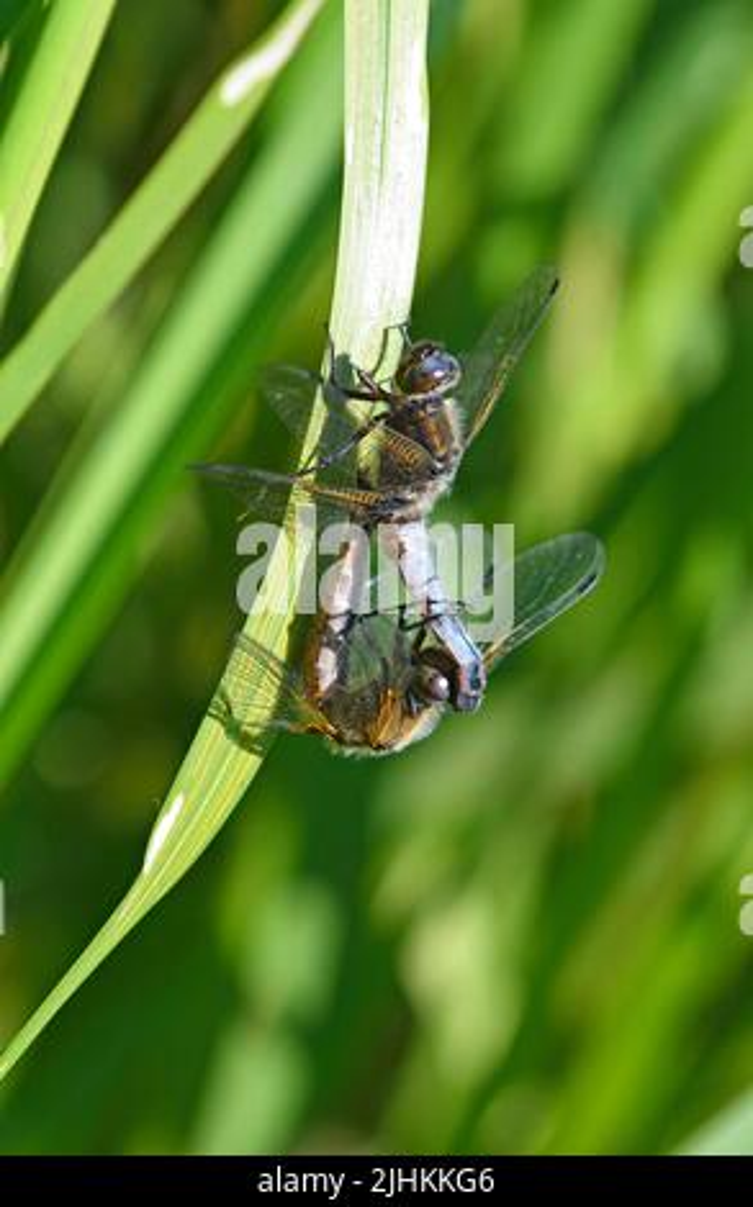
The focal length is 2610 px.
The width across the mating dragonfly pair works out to 6.5 centimetres.
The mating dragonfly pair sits 33.3 centimetres from the camera.
